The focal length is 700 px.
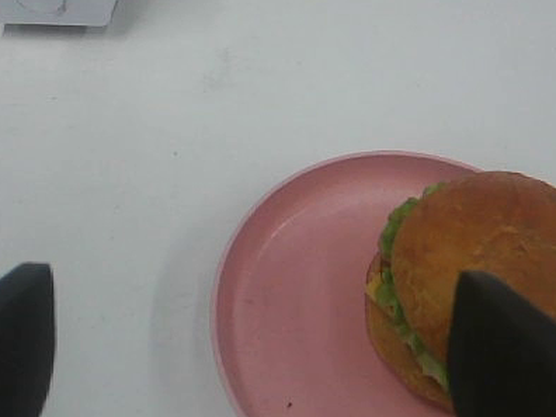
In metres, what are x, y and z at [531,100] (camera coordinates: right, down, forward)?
(0.177, -0.076, 0.492)

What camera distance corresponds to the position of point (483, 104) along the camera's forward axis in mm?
487

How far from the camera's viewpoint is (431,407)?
0.365 m

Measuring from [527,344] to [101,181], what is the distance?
372 millimetres

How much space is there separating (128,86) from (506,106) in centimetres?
26.4

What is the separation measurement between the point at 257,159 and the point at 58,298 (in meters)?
0.147

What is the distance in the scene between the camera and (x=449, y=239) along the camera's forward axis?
0.317 metres

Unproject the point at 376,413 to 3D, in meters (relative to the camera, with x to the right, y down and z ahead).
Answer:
(0.049, 0.100, 0.363)

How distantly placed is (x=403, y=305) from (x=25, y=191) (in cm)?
24.3

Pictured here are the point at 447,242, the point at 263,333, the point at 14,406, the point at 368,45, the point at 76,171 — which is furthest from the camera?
the point at 368,45

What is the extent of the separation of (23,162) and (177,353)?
0.167m

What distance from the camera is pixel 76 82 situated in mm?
489

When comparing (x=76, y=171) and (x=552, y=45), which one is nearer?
(x=76, y=171)

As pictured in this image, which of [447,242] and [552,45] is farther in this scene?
[552,45]

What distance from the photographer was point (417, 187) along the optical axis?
0.433 meters

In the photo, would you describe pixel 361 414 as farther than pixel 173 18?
No

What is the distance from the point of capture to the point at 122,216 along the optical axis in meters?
0.425

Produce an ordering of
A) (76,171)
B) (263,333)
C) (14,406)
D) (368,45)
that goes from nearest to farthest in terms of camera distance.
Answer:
(14,406)
(263,333)
(76,171)
(368,45)

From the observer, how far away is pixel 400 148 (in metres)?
0.462

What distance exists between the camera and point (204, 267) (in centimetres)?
40.7

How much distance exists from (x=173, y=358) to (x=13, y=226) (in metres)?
0.130

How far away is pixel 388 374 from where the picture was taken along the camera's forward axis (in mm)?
374

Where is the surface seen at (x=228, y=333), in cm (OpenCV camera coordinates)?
(-2.6, 6.5, 37.8)
